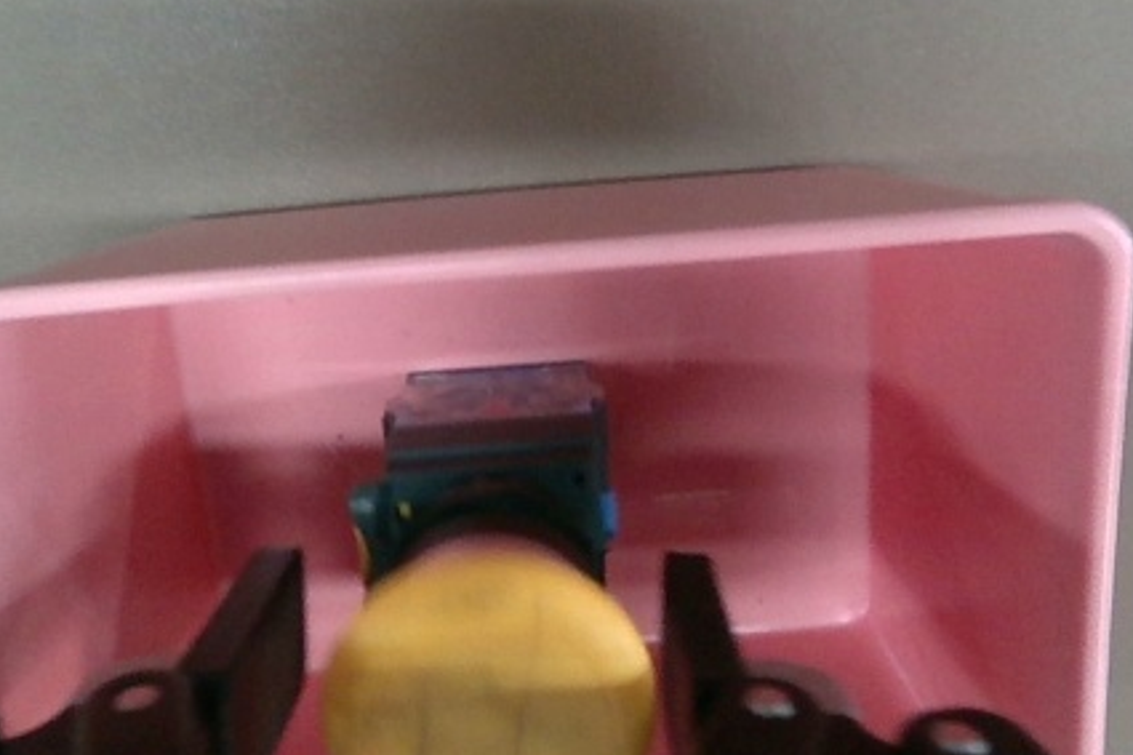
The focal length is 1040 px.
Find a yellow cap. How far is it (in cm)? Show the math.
Position in the image: (491, 681)
Opposite edges: (323, 704), (654, 704)
Apparent span = 654 - 323 = 331 px
Actual span ≈ 3.9 cm
Distance from the camera = focal length * actual span / apparent span = 1040 * 3.9 / 331 = 12.3 cm
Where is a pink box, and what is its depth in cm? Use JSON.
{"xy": [859, 369], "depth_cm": 19.7}
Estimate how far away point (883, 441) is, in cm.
19.7
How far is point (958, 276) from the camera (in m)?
0.159
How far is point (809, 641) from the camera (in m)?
0.206
